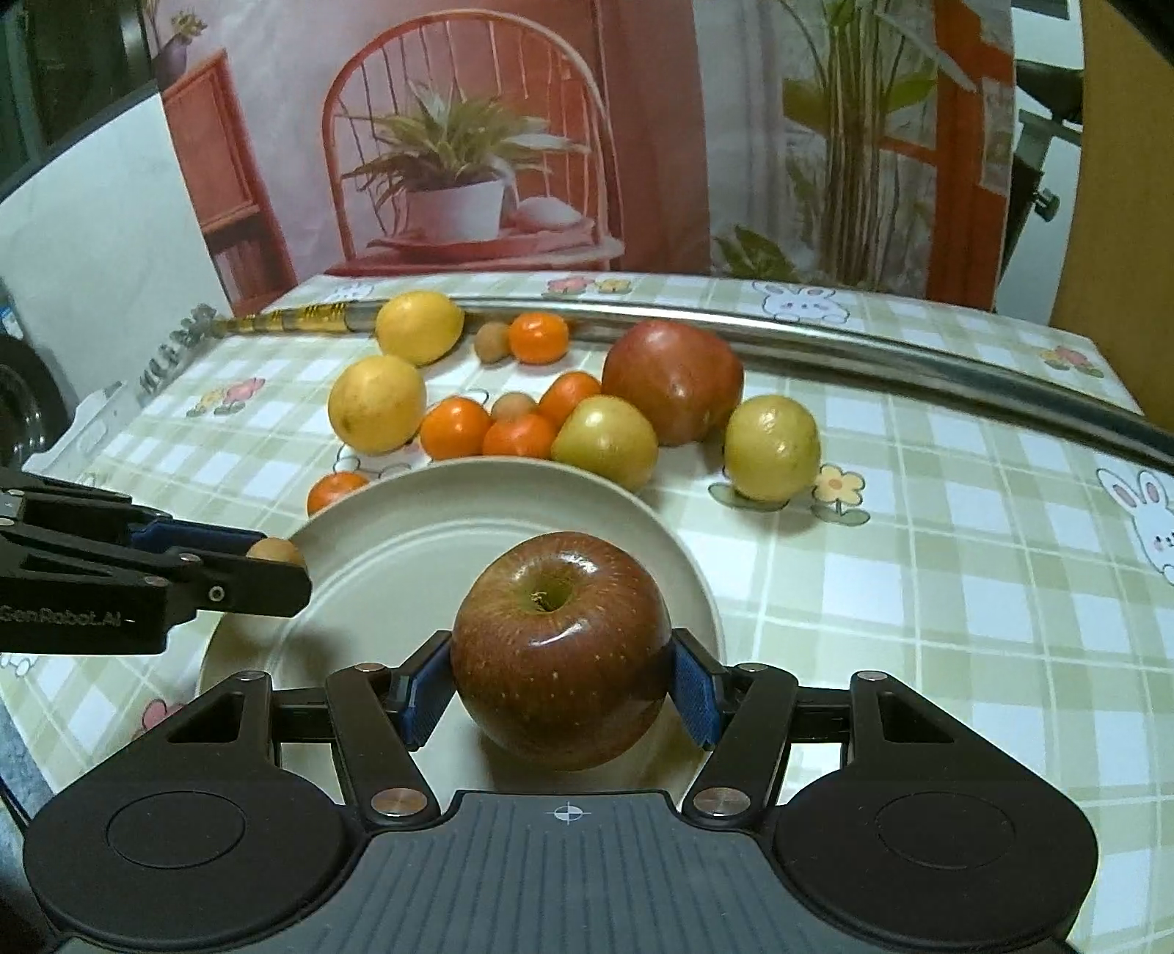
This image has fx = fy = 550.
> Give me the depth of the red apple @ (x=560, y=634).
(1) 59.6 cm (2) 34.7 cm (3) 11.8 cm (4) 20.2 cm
3
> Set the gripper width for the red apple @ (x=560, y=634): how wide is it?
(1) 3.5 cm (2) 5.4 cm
2
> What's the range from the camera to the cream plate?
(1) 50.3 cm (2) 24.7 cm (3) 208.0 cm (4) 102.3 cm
2
